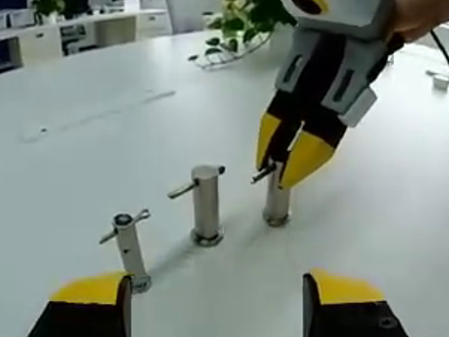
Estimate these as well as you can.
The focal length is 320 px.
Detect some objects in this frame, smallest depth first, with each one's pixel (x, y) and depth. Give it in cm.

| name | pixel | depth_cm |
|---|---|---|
| silver metal cylinder | [278, 202] | 25.8 |
| white storage box | [18, 18] | 400.0 |

